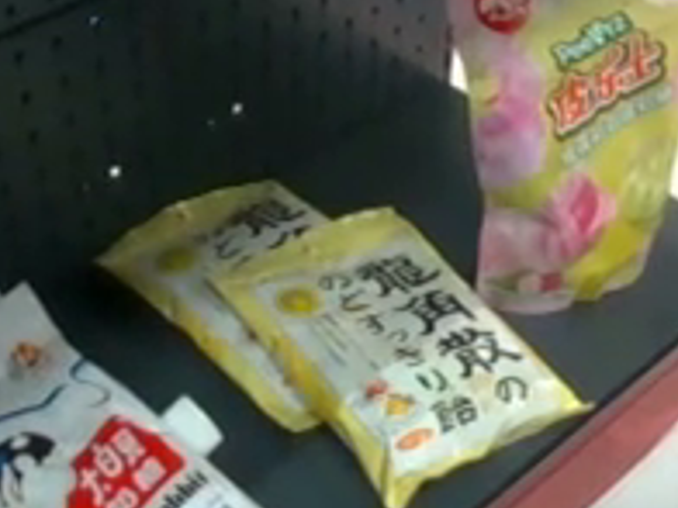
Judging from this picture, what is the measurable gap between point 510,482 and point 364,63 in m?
0.340

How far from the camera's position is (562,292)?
66.3cm

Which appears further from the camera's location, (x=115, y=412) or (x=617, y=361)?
(x=617, y=361)

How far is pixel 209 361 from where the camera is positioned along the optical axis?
63.0 cm

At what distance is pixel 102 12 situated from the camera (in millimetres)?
631

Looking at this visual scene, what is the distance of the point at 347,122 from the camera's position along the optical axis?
0.810 metres

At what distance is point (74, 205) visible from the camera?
668mm

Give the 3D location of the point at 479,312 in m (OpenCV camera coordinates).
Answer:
(0.078, 0.035, 0.638)

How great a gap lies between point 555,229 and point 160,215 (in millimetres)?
245

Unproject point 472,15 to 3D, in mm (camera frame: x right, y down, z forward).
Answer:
(66, -118, 592)

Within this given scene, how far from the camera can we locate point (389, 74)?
0.821 meters

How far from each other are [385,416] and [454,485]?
5.0 cm

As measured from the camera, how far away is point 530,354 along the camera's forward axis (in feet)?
2.058

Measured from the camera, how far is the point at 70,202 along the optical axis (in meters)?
0.667

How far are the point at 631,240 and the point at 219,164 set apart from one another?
0.261m

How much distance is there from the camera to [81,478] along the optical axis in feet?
1.681

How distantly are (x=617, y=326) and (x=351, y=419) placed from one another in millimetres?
180

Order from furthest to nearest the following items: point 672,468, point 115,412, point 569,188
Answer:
point 672,468 → point 569,188 → point 115,412

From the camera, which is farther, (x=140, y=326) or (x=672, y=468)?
(x=672, y=468)

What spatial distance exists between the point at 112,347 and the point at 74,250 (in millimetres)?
76

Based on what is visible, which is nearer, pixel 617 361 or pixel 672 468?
pixel 617 361

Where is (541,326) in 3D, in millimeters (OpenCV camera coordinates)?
(116, 44, 656)

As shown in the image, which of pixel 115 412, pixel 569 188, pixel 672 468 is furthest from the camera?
pixel 672 468
